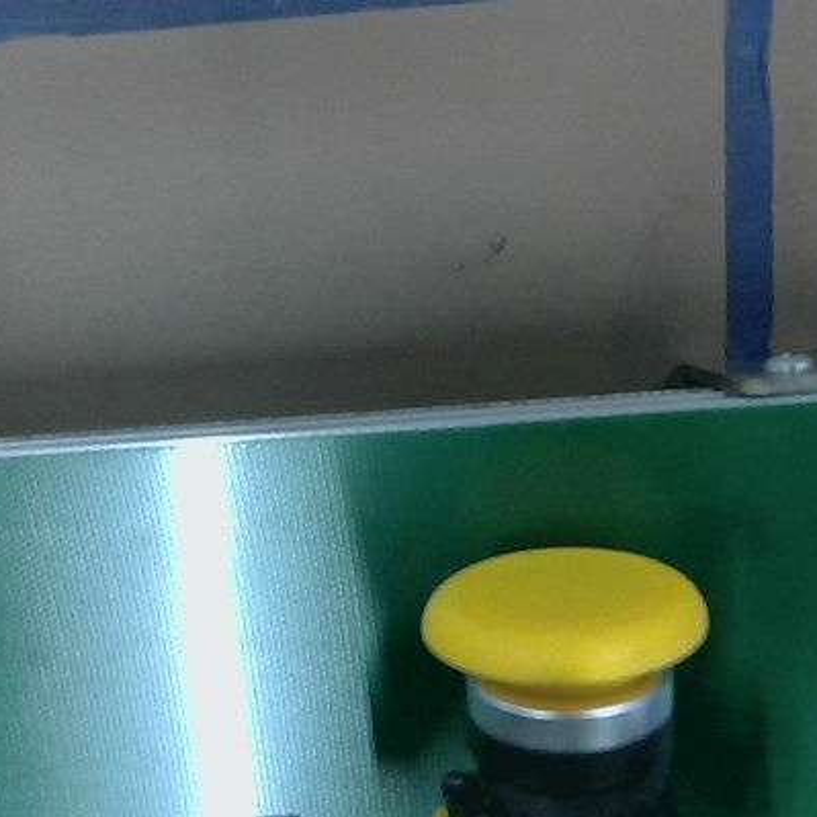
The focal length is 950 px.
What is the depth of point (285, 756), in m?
0.161
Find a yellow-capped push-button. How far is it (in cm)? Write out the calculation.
Position in the image: (570, 629)
Opposite edges: (422, 629), (707, 629)
Apparent size = 707 − 422 = 285 px
Actual size ≈ 4.1 cm
Depth = focal length × actual size / apparent size = 950 × 4.1 / 285 = 13.7 cm
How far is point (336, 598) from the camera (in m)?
0.156
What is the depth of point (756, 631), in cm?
15.2
